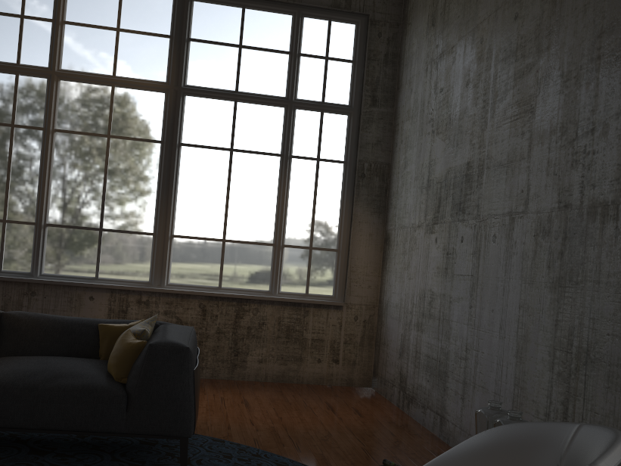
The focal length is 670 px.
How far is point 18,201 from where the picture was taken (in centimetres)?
725

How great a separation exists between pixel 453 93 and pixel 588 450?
4.78 meters

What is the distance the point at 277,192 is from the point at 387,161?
4.44ft

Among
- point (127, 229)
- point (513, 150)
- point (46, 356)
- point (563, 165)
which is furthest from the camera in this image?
point (127, 229)

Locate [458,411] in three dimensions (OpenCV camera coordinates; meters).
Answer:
(1.19, 1.43, 5.33)

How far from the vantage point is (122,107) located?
24.5 feet

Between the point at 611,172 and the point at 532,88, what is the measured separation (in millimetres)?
1199

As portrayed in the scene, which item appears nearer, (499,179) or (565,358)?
(565,358)

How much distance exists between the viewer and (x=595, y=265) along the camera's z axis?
3.74 m

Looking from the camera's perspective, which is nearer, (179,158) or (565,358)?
(565,358)

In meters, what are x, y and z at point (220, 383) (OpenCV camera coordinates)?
(-0.98, 1.65, 7.24)

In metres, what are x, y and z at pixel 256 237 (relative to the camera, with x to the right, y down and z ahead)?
(-0.62, 0.05, 7.70)

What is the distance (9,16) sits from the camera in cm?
729

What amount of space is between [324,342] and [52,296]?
3.05 m

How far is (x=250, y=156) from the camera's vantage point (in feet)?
25.3

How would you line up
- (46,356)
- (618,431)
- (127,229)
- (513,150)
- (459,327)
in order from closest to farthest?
(618,431), (46,356), (513,150), (459,327), (127,229)

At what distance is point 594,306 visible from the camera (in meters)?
3.71

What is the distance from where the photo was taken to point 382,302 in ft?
25.3

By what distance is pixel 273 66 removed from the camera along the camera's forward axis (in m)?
7.79

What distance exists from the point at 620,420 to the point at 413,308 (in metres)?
3.31

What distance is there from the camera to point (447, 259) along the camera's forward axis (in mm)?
5890

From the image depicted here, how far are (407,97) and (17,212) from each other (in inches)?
175

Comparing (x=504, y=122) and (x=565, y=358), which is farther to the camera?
(x=504, y=122)
